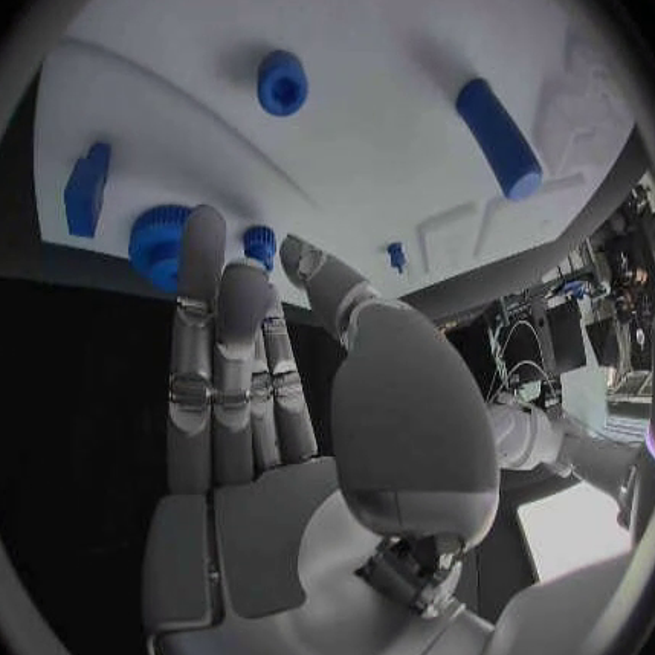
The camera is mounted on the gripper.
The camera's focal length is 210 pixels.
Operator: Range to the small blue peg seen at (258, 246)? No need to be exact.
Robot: 0.12 meters.
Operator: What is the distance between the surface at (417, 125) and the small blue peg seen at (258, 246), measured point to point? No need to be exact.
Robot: 0.10 meters.
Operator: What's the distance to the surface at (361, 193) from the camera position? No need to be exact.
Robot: 0.11 meters.
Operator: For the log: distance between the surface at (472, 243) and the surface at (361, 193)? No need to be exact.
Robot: 0.15 meters.
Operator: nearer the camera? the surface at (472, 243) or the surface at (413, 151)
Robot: The surface at (413, 151).
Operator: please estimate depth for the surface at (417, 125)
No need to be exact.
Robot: 0.07 meters.
